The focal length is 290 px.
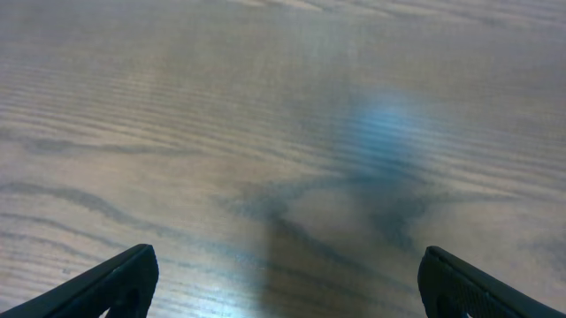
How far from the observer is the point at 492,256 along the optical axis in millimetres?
195

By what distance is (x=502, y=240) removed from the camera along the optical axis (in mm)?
199

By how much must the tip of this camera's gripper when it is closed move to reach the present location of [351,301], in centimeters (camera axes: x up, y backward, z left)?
(-6.0, -9.3, -4.5)

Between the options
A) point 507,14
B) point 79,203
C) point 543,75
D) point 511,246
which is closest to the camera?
point 511,246

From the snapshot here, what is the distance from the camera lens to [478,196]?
0.696 feet

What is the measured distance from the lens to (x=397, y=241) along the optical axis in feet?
0.664

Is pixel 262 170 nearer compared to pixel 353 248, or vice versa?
pixel 353 248

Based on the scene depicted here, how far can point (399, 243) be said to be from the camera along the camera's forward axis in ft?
0.662

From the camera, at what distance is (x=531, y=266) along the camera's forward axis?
191mm

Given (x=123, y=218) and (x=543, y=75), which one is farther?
(x=543, y=75)

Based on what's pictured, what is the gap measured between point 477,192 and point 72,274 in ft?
0.994

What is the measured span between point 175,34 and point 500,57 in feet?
1.045

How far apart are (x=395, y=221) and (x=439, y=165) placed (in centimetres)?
5.9

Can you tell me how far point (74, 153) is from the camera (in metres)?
0.246

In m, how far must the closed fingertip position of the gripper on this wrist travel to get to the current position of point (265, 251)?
0.115

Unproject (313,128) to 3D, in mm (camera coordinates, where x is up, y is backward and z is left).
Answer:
(26, -244, -24)

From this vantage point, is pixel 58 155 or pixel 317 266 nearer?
pixel 317 266

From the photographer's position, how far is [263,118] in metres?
0.250

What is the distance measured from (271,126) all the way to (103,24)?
0.761ft

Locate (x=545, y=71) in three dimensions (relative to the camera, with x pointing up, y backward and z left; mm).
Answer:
(79, -255, -233)

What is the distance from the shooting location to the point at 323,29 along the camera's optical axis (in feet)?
0.952

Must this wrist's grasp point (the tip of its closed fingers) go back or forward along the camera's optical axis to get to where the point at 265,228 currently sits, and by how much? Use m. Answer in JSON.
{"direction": "forward", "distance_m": 0.116}

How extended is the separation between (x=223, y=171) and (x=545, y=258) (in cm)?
23.6

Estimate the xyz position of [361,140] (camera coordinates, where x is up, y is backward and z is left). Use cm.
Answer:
(1.6, -23.7, -6.3)

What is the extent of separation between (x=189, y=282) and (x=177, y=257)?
0.065 ft

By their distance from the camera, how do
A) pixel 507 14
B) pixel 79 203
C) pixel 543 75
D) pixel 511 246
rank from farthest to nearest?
pixel 507 14 > pixel 543 75 > pixel 79 203 > pixel 511 246

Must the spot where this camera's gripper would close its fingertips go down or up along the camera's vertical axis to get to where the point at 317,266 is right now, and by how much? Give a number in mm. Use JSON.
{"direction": "down", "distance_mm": 40}
